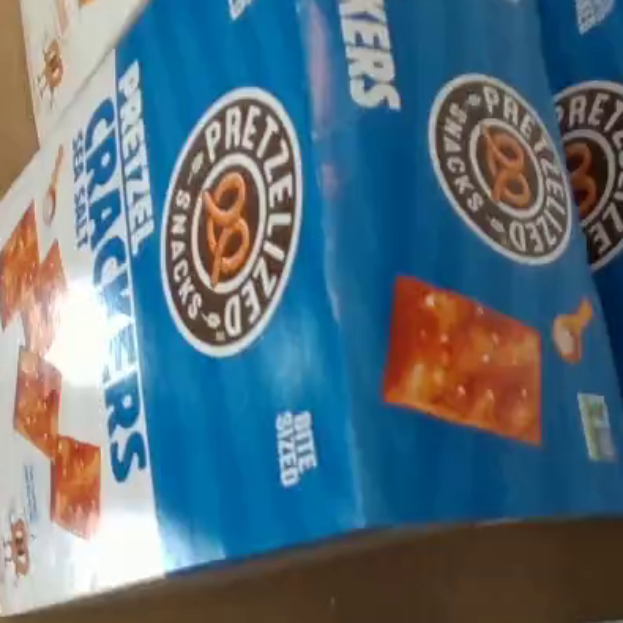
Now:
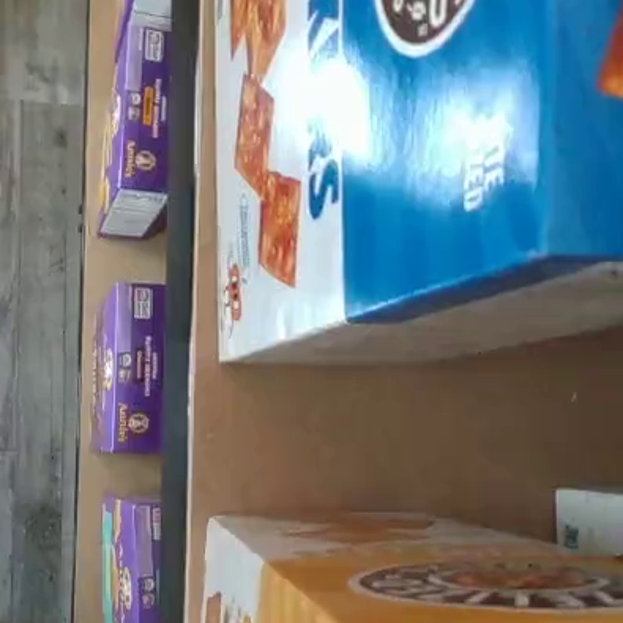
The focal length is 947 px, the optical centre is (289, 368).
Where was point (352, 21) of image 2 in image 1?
[146, 319]
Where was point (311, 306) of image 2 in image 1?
[120, 562]
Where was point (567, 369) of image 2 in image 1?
[323, 577]
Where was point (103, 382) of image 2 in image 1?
out of view
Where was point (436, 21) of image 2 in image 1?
[232, 331]
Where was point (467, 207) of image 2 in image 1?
[284, 483]
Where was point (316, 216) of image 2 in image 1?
[121, 480]
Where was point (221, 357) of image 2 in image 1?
[2, 612]
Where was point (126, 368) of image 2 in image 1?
out of view
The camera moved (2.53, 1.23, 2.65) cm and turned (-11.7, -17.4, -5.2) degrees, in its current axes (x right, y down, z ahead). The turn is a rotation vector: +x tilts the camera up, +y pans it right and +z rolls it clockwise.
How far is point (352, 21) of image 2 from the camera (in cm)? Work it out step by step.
Same point in image 1: (146, 319)
Lens distortion: small
Corrected for the turn = (146, 319) rotated by (11.7, 17.4, 5.2) degrees = (451, 119)
Disparity in x = 451 - 352 = 99 px
Pixels from centre = 451 - 289 = 162 px
Depth = (focal length * move right - pixels from centre * move ahead) / disparity = (947 * 2.53 - 162 * 2.65) / 99 = (2395.91 - 429.3) / 99 = 1966.61 / 99 = 19.9 cm
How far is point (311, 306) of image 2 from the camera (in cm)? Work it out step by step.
Same point in image 1: (120, 562)
Lens distortion: small
Corrected for the turn = (120, 562) rotated by (11.7, 17.4, 5.2) degrees = (403, 361)
Disparity in x = 403 - 311 = 92 px
Pixels from centre = 403 - 289 = 114 px
Depth = (focal length * move right - pixels from centre * move ahead) / disparity = (947 * 2.53 - 114 * 2.65) / 92 = (2395.91 - 302.1) / 92 = 2093.81 / 92 = 22.8 cm
